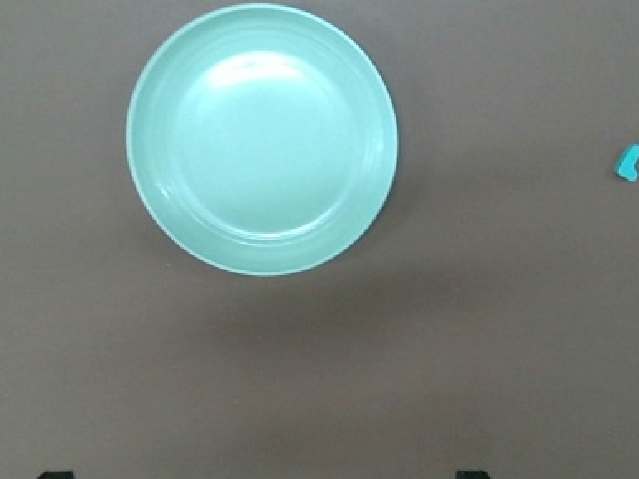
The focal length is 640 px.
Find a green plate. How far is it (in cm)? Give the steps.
Pixel: (262, 140)
Edges: (126, 140), (398, 140)
Size in the image = 398 - 126 = 272 px
True size ≈ 19.8 cm
Depth = focal length × true size / size in the image = 640 × 19.8 / 272 = 46.6 cm
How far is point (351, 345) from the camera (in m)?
0.53
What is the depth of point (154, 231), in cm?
50.8
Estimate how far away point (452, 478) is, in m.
0.56
